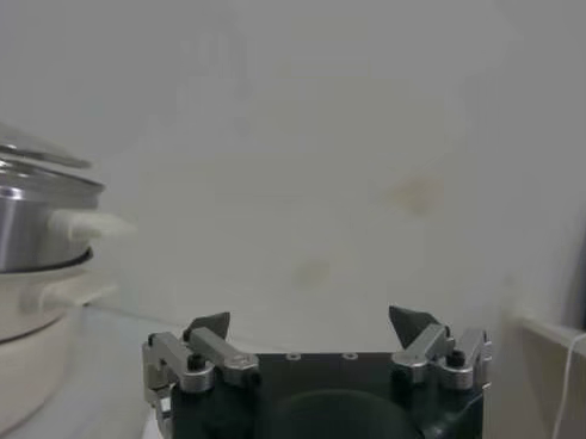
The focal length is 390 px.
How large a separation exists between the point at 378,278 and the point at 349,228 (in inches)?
4.12

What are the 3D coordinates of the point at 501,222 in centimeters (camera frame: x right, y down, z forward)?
(37.8, 0.6, 70.7)

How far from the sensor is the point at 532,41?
0.700m

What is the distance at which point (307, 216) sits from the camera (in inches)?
26.94

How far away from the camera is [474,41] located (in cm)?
69.4

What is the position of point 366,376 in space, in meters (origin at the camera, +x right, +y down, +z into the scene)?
(0.029, 0.061, 0.151)

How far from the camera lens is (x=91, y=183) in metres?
0.362

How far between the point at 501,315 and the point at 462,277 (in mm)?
106

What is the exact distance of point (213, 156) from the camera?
2.221ft

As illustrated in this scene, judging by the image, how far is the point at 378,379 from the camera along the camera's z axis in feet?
0.492

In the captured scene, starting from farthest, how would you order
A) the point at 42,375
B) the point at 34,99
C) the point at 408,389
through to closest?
1. the point at 34,99
2. the point at 42,375
3. the point at 408,389

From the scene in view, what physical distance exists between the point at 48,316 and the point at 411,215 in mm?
562

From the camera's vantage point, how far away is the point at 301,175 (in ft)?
2.238

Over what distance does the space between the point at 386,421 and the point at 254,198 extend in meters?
0.572

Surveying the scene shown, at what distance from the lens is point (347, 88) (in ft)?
2.239

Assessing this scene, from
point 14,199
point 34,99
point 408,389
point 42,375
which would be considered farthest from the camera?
point 34,99

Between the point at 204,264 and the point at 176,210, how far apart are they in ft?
0.341

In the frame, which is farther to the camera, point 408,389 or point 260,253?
point 260,253

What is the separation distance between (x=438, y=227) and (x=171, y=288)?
0.480 metres

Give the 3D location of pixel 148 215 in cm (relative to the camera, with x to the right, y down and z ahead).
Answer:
(-24.6, -0.7, 67.0)

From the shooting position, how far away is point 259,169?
0.679 metres

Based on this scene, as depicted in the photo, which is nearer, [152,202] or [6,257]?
[6,257]

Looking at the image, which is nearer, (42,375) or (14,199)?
(14,199)
